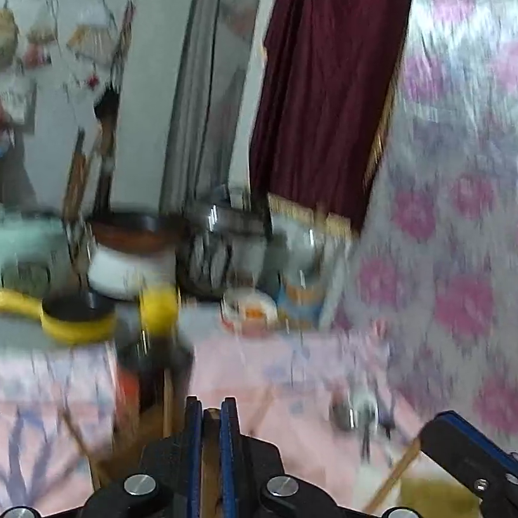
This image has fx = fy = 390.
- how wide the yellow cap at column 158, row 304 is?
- It's about 3.4 cm across.
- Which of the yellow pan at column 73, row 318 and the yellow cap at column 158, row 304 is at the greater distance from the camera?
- It would be the yellow pan.
